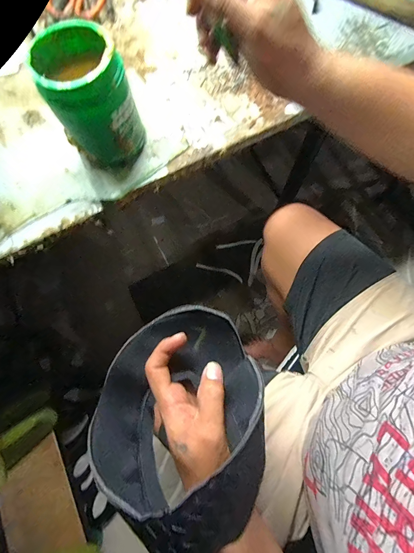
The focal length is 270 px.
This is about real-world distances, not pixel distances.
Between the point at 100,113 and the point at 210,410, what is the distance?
1.081 ft

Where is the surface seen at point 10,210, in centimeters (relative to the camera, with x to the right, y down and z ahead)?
(-27.8, -9.3, 38.7)

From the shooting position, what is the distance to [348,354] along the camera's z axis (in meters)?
0.409

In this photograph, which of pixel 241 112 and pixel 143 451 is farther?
pixel 241 112

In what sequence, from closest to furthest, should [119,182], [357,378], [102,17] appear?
[357,378] → [119,182] → [102,17]

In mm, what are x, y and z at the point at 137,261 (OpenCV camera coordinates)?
(-263, -58, 1031)

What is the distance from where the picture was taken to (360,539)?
0.235 metres

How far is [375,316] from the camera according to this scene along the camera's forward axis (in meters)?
0.413

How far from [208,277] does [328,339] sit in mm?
622

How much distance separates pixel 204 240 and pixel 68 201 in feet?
2.283

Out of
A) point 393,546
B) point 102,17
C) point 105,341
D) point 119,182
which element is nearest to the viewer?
point 393,546

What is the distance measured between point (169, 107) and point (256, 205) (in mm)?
674

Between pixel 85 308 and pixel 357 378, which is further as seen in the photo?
pixel 85 308

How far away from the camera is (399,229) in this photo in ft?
3.390

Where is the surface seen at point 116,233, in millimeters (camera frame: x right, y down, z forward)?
(-332, -158, 1012)

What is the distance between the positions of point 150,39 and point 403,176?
0.444 m

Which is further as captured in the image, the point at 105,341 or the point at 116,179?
the point at 105,341

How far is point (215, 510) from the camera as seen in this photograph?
0.183 m

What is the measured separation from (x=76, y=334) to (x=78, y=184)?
27.99 inches

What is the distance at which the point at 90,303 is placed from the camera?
0.991 meters

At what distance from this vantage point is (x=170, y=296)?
1.001 m

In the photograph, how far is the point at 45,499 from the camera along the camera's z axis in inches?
26.54

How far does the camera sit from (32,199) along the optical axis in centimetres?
39.0
